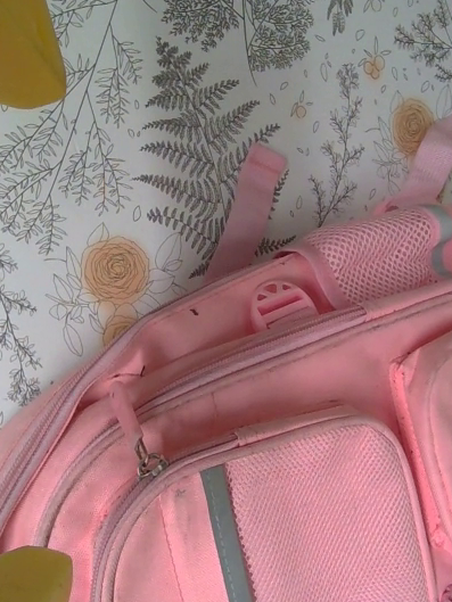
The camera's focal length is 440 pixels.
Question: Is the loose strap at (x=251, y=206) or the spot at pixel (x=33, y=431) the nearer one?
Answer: the spot at pixel (x=33, y=431)

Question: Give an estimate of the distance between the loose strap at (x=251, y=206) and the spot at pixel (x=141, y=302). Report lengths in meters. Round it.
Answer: 0.09m

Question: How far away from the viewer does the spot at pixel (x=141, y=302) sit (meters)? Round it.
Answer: 0.27m

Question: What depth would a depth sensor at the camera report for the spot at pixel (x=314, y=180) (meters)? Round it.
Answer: 0.31m

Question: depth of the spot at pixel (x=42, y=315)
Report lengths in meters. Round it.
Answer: 0.25m

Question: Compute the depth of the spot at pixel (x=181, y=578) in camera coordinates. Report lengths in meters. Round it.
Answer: 0.17m

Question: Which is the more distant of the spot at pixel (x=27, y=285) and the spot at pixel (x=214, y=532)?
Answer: the spot at pixel (x=27, y=285)

